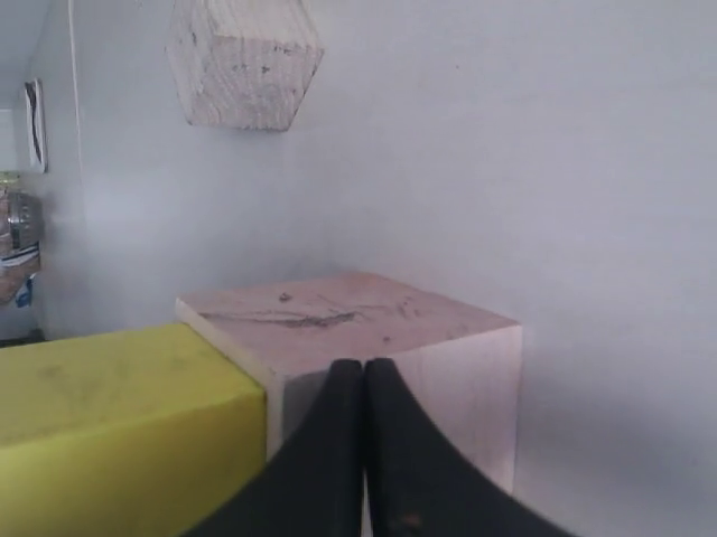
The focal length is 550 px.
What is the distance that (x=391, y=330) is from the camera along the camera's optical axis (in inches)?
5.99

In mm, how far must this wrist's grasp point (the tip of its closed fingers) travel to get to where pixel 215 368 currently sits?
43

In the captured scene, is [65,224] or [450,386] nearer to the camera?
[450,386]

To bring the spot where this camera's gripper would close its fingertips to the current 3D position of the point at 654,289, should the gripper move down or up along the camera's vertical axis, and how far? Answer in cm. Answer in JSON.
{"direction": "up", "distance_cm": 2.4}

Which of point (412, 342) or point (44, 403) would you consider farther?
point (412, 342)

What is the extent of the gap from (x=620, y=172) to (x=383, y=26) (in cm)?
11.4

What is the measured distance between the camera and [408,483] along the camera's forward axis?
0.072 metres

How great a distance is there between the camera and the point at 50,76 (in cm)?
100.8

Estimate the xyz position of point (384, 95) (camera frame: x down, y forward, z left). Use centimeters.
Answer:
(-5.9, 21.4, -1.1)

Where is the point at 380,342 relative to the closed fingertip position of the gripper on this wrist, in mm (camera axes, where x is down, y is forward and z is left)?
(-9, 21, -5)

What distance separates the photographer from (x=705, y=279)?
4.84 inches

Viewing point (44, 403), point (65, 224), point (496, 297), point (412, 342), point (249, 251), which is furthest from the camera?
point (65, 224)

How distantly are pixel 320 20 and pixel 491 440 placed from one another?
19.0 cm

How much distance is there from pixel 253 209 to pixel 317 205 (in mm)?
75

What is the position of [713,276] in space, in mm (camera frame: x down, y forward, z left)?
(7, 122, -78)

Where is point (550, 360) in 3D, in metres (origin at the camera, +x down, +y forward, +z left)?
(0.032, 0.158, -0.055)

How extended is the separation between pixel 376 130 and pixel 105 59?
53.3 cm

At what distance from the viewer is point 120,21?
56.7cm

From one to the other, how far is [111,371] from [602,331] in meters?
0.126

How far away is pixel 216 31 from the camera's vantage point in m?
0.227

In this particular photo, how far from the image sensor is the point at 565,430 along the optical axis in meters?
0.155

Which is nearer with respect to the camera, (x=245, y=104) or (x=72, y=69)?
(x=245, y=104)

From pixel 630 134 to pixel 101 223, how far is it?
69.7 cm

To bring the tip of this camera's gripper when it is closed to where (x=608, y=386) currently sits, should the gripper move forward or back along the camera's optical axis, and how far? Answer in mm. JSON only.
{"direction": "forward", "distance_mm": 23}

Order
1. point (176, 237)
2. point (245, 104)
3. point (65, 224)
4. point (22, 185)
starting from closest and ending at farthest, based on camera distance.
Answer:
point (245, 104)
point (176, 237)
point (65, 224)
point (22, 185)

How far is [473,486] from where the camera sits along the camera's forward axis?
7.1 cm

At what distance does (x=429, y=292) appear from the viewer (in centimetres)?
19.8
